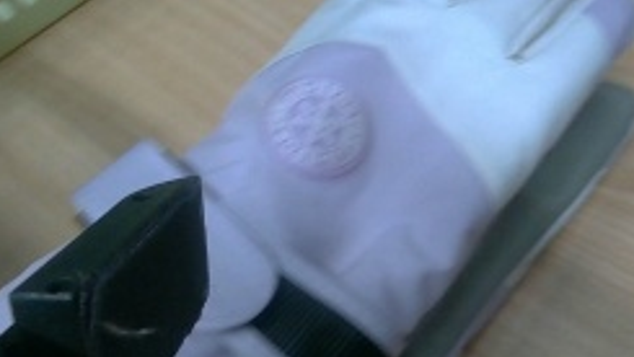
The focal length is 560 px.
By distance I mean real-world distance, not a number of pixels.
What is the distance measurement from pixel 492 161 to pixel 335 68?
0.05 m

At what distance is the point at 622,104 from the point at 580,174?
1.70 inches

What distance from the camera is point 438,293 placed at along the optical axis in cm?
13.9

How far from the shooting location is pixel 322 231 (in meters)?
0.15

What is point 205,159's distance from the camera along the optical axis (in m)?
0.17

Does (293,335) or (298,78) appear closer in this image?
(293,335)

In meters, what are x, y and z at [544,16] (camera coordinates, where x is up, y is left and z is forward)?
(0.053, -0.074, 0.176)

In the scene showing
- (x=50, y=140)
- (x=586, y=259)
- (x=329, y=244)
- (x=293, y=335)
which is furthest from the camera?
(x=50, y=140)

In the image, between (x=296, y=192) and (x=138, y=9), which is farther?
(x=138, y=9)

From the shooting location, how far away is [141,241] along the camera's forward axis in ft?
0.25

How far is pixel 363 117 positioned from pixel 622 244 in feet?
0.37

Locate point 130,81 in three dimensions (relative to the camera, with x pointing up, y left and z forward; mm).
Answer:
(49, 93, 296)

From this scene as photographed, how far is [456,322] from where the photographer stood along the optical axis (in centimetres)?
18.5

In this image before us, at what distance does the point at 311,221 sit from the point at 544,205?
0.10 metres

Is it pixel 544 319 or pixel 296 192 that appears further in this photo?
pixel 544 319

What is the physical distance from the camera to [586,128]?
8.78 inches

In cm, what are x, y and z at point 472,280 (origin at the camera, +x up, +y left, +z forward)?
(-3.6, -5.4, 19.1)

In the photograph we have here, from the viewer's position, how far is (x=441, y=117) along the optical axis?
158 mm

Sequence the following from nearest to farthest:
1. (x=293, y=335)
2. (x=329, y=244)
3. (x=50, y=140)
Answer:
(x=293, y=335) < (x=329, y=244) < (x=50, y=140)

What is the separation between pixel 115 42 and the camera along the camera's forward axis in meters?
0.32

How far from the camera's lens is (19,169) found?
0.898 ft

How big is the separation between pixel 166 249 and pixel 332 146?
7.7 cm
